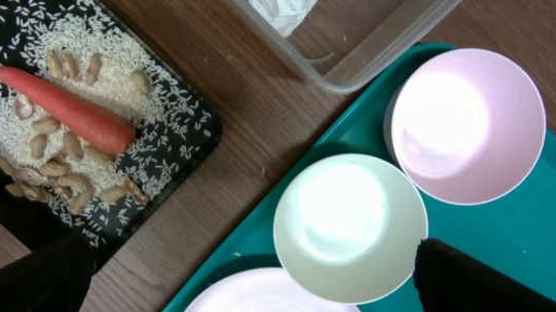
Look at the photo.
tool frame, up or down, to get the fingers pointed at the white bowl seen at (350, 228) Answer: Down.
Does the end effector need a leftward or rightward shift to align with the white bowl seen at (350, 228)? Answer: Right.
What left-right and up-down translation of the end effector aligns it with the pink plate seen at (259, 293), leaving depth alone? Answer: Right: 0.2 inches, down: 7.7 inches.
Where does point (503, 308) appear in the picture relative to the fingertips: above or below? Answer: Below.
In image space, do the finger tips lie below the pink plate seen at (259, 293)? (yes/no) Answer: No.
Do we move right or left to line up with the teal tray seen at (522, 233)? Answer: Right.
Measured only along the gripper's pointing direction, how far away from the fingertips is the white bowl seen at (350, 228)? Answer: 6.3 inches.
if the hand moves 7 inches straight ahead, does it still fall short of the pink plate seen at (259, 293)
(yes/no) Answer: No.
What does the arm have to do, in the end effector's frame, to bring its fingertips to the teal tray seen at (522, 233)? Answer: Right: 9.7 inches, down: 5.8 inches, forward: 6.5 inches.
